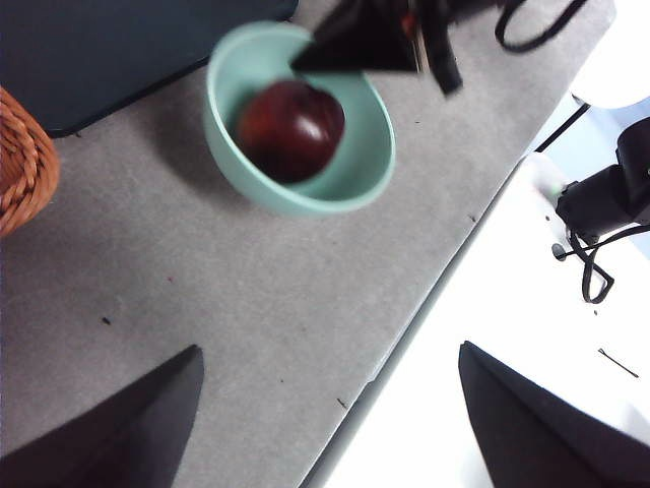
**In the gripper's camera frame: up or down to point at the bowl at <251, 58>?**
up

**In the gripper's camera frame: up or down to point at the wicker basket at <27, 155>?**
up

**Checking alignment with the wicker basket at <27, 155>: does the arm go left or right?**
left

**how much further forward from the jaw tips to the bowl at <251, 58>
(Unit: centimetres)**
22.0 centimetres

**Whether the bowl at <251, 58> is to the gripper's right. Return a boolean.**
false

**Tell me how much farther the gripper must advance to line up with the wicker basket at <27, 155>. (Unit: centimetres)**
11.7 centimetres

